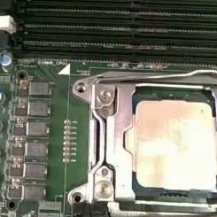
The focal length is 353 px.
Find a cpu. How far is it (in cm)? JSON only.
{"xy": [175, 145], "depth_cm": 17.2}
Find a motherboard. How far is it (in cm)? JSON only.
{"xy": [51, 129], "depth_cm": 18.2}
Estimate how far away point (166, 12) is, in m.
0.198
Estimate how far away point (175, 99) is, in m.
0.182
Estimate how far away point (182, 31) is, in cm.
19.6
